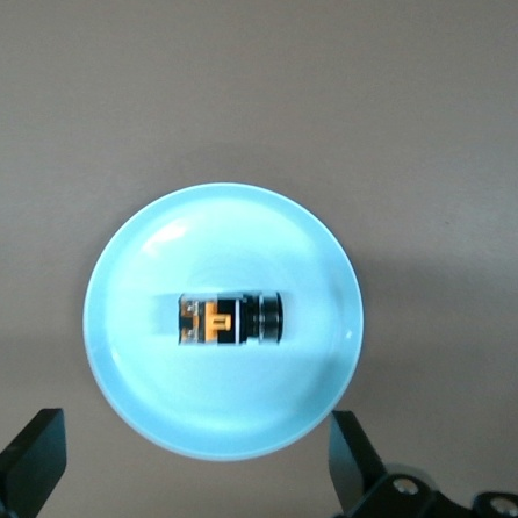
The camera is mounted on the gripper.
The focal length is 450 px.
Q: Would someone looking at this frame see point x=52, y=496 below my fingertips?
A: yep
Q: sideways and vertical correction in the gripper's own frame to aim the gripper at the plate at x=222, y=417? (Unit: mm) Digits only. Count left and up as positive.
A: -8, -57
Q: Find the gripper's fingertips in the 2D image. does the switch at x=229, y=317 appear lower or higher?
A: higher
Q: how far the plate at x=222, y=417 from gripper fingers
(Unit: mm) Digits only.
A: 157
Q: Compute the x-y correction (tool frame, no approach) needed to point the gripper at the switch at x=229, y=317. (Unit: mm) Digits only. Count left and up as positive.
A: -12, +19
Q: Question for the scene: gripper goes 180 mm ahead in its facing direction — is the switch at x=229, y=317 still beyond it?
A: nope
